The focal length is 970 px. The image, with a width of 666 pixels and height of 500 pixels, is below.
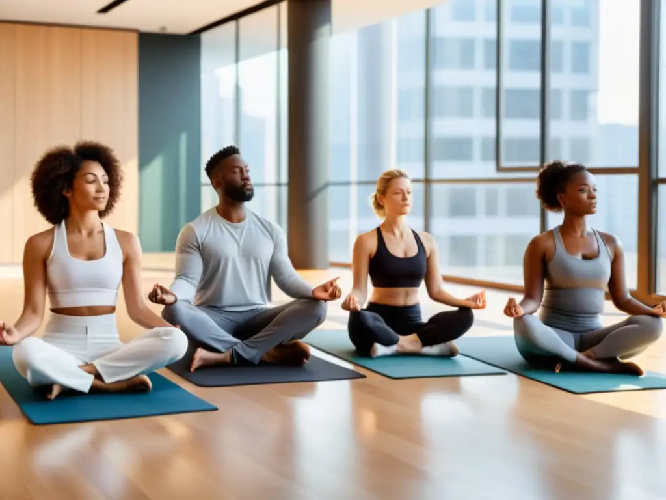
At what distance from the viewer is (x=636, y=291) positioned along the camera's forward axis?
269 inches

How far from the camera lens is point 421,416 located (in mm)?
3277

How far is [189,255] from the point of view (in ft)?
14.0

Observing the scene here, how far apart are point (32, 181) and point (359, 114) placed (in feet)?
22.6

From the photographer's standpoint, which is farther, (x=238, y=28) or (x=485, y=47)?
(x=238, y=28)

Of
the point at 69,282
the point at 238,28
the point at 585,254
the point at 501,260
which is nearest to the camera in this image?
the point at 69,282

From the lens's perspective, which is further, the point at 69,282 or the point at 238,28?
the point at 238,28

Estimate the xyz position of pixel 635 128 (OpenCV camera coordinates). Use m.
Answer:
(2.17, -0.87, 6.92)

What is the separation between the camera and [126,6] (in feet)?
32.5

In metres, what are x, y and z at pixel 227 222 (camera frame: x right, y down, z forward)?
(-0.48, -0.13, 4.38)

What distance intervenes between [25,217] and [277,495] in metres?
9.14

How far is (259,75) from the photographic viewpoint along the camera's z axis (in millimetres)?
10914

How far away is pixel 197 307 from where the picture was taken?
4.22 metres

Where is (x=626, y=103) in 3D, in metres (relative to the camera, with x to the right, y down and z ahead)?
(2.13, -1.07, 7.03)

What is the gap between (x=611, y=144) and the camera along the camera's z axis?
23.6 ft

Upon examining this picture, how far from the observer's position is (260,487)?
2414 millimetres

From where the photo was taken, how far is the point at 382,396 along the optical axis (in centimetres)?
361

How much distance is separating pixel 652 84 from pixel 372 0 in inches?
132

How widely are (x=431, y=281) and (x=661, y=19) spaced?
3.23 meters

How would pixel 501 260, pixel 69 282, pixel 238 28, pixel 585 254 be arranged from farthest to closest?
pixel 238 28
pixel 501 260
pixel 585 254
pixel 69 282

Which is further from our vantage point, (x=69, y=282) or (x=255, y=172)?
(x=255, y=172)

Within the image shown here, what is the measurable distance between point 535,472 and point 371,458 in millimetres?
455

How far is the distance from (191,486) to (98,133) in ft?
30.3
